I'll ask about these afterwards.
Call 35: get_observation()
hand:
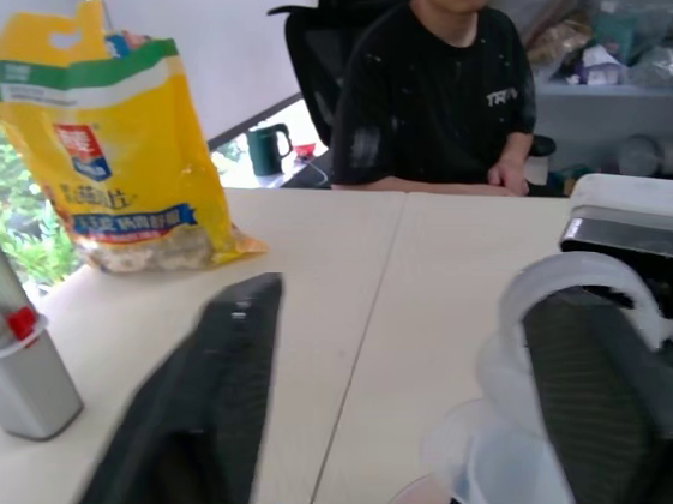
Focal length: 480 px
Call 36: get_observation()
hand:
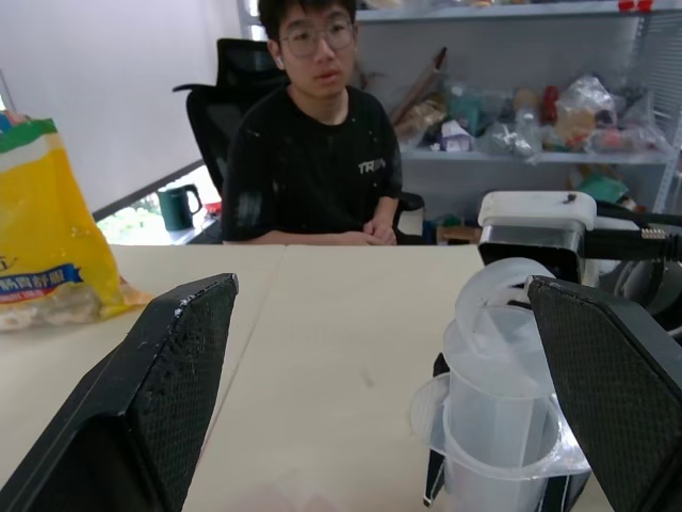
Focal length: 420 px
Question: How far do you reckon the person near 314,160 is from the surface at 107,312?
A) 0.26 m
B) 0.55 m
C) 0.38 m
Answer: B) 0.55 m

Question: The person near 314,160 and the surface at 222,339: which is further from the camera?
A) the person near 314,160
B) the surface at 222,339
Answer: A) the person near 314,160

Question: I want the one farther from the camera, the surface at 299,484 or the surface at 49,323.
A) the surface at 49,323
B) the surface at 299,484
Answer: A) the surface at 49,323

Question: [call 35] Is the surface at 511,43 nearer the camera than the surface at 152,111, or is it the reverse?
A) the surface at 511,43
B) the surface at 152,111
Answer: B) the surface at 152,111

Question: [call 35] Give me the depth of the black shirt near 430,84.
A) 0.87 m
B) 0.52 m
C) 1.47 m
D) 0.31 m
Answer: A) 0.87 m

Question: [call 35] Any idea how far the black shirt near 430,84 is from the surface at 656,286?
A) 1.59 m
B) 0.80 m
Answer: B) 0.80 m

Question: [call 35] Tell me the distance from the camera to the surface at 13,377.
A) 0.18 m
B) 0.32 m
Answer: B) 0.32 m

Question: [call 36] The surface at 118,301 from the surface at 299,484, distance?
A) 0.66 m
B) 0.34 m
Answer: B) 0.34 m

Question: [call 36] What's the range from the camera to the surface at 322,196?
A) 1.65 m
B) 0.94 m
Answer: B) 0.94 m

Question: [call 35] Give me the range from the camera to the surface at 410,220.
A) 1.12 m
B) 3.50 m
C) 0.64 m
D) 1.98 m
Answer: C) 0.64 m

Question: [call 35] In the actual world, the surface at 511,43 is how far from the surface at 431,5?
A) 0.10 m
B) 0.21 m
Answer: B) 0.21 m

